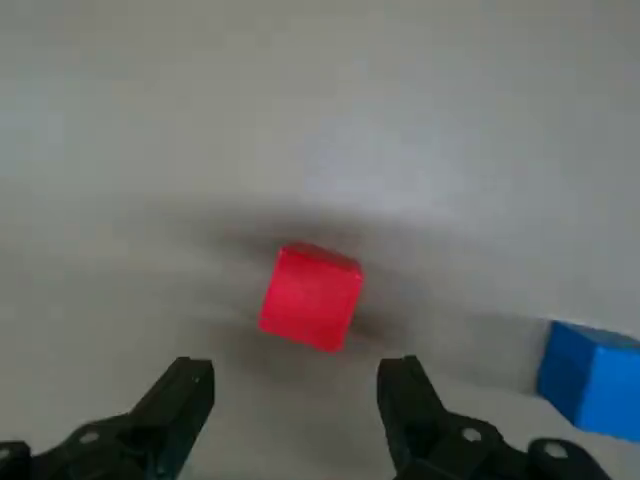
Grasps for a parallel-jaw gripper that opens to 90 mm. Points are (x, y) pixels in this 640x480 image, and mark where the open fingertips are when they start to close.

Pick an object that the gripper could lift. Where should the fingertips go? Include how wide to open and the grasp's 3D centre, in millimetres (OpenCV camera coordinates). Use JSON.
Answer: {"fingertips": [[260, 273], [367, 308]], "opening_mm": 71, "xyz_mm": [-6, 30, 246]}

